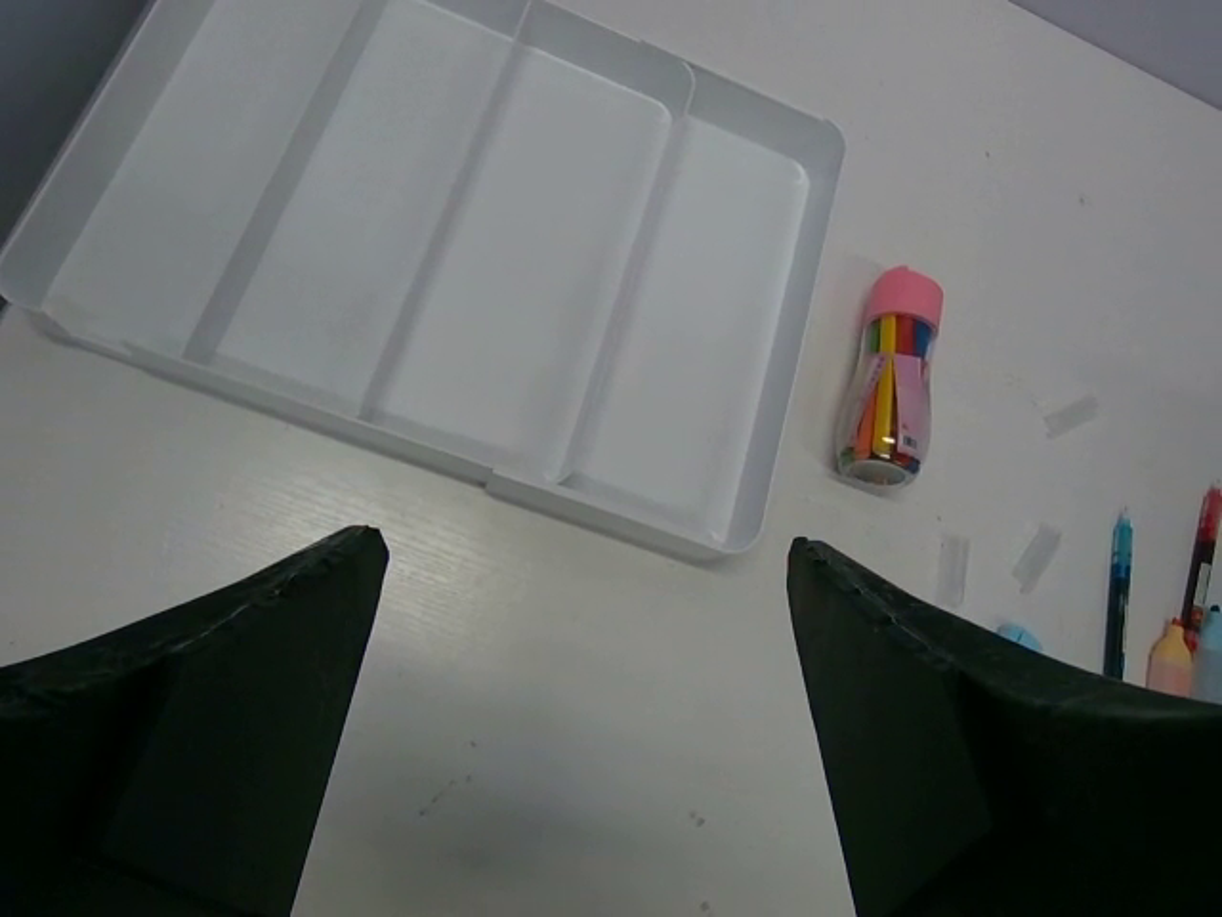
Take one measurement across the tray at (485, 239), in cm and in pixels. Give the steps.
Physical span ≈ 37.1 cm
Edge pixels: (97, 96), (799, 350)
Span in the image = √((799 - 97)² + (350 - 96)²) = 747 px
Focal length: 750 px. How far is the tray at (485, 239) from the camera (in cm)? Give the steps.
Depth = focal length · physical span / span in the image = 750 · 37.1 / 747 = 37.2 cm
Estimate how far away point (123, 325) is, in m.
0.355
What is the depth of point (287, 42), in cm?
40.6
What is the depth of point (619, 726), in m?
0.374
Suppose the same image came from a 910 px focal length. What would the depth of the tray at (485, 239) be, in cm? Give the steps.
Depth = focal length · physical span / span in the image = 910 · 37.1 / 747 = 45.2 cm
